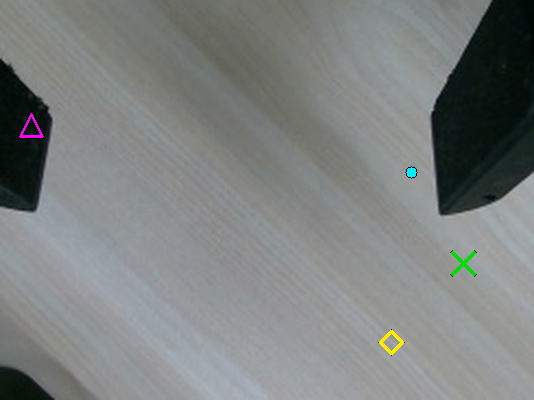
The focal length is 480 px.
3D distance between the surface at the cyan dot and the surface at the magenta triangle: 0.135 m.
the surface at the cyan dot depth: 0.182 m.
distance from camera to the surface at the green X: 0.184 m.
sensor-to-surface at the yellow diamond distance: 0.189 m.
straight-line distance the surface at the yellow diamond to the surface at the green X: 0.043 m.
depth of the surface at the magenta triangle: 0.094 m.
